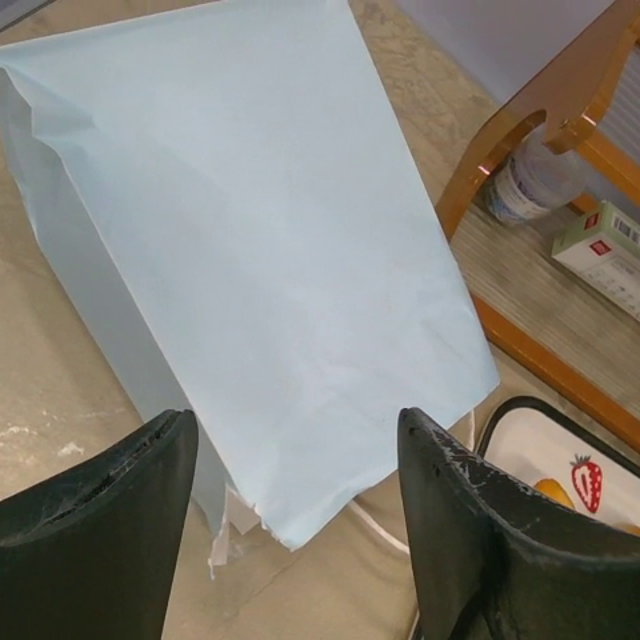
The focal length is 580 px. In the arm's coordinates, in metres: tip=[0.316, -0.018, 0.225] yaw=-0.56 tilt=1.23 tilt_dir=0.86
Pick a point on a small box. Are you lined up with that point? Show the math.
Small box: pixel (616, 256)
Where the gripper would land if it went straight down: (168, 483)
Error right in the image: about 0.320 m
Error up in the image: about 0.179 m
Image right, in the arm's axes = (cos(yaw), sin(yaw)) = (cos(-0.56), sin(-0.56)) = (0.847, -0.531)
Image up, in the arm's axes = (-sin(yaw), cos(yaw)) = (0.531, 0.847)
Move = error right * image right + error up * image up = 0.320 * (0.847, -0.531) + 0.179 * (0.531, 0.847) = (0.366, -0.018) m
New position = tip + move = (0.316, -0.018) + (0.366, -0.018) = (0.682, -0.036) m
Distance to move = sqrt(0.366^2 + (-0.018)^2) = 0.366 m
Lined up (within 0.02 m)? 0.366 >= 0.02, so no
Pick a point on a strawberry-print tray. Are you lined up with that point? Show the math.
Strawberry-print tray: pixel (538, 446)
Where the gripper would land if it went straight down: (168, 483)
Error right in the image: about 0.271 m
Error up in the image: about 0.037 m
Image right, in the arm's axes = (cos(yaw), sin(yaw)) = (cos(-0.56), sin(-0.56)) = (0.847, -0.531)
Image up, in the arm's axes = (-sin(yaw), cos(yaw)) = (0.531, 0.847)
Move = error right * image right + error up * image up = 0.271 * (0.847, -0.531) + 0.037 * (0.531, 0.847) = (0.249, -0.113) m
New position = tip + move = (0.316, -0.018) + (0.249, -0.113) = (0.565, -0.131) m
Distance to move = sqrt(0.249^2 + (-0.113)^2) = 0.273 m
Lined up (within 0.02 m)? 0.273 >= 0.02, so no
